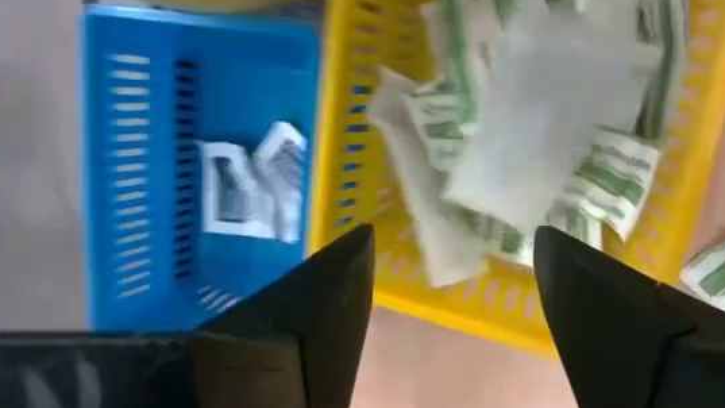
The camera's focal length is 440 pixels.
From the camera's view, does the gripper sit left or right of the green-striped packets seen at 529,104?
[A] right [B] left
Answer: [B]
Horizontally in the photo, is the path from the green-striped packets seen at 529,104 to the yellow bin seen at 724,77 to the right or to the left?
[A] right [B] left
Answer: [A]
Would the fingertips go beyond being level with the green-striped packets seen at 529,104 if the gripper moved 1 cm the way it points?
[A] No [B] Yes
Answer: [A]
